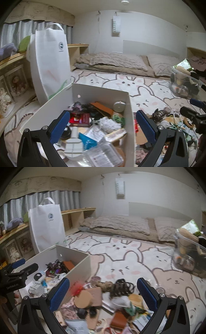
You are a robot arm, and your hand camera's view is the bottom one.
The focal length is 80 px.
The spot at pixel x=137, y=220 is how far from the camera (centimeters)? A rough figure will do.
82 cm, roughly.

Distance of the brown leather case near x=118, y=318 relative to the spot at pixel x=116, y=225 (centimeters)? A rough figure will do.
Roughly 81 cm in a straight line.

Which is farther away in this picture, the spot at pixel x=93, y=228 or the tan round disc near x=82, y=299?
The spot at pixel x=93, y=228.

Report the point-to-point distance between the tan round disc near x=82, y=299 and the spot at pixel x=92, y=207. Give it in centimeters. A rough figure will do.
Around 132 cm, point to point.

Give me the depth of the brown leather case near x=118, y=318. Give it in centimeters. A rough figure will do.
I'd say 17 cm.

How far from the spot at pixel x=137, y=220 is the spot at pixel x=93, y=291 (centimeters)? A rough figure will do.
It's about 90 cm.

Which is the far one, the spot at pixel x=139, y=281 or the spot at pixel x=93, y=291?
The spot at pixel x=93, y=291 is further.

the depth at the spot at pixel x=92, y=207 (centimeters)? A rough figure will do.
I'd estimate 114 cm.

